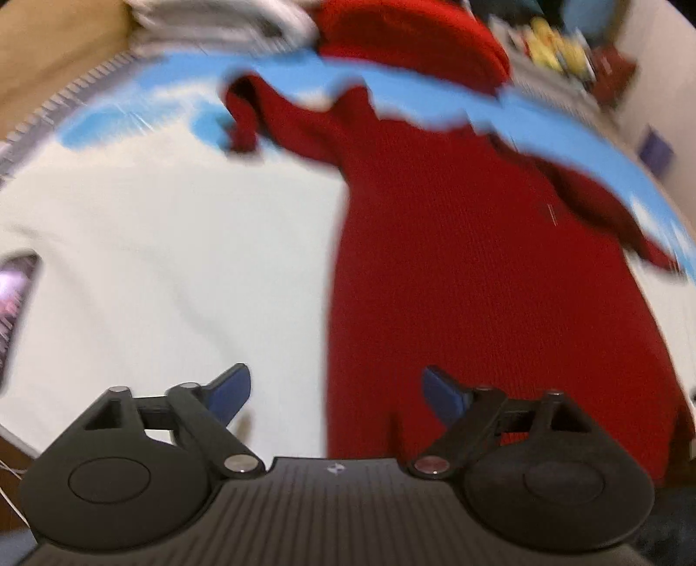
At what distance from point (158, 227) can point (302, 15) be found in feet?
2.29

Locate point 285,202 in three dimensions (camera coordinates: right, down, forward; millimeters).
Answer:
(-57, -93, 331)

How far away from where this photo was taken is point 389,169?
381mm

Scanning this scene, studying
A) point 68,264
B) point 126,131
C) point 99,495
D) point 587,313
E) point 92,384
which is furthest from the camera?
point 126,131

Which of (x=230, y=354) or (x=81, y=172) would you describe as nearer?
(x=230, y=354)

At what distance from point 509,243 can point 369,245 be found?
6.97 inches

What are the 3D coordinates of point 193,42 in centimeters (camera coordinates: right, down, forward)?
(-40.1, -68.0, 62.9)

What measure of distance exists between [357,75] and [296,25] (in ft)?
0.69

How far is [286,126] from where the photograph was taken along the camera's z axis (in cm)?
41.1

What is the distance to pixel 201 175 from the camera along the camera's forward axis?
33.7 cm

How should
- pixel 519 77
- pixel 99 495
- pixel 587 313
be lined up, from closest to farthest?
pixel 99 495 < pixel 587 313 < pixel 519 77

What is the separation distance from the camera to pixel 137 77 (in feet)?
1.67

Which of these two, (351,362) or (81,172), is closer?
(351,362)

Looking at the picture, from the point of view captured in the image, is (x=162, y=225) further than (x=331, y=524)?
Yes

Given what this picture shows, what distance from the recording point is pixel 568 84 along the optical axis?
3.427ft

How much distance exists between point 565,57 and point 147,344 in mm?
1913

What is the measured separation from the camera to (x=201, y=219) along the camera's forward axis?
0.30 meters

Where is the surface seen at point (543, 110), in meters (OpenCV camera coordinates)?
(0.799, -0.706, 0.938)

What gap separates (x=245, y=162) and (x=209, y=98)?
0.24 meters

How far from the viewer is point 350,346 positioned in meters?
0.25

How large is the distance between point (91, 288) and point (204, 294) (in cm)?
11.4

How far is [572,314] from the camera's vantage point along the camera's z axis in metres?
0.30

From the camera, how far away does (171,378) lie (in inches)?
8.03
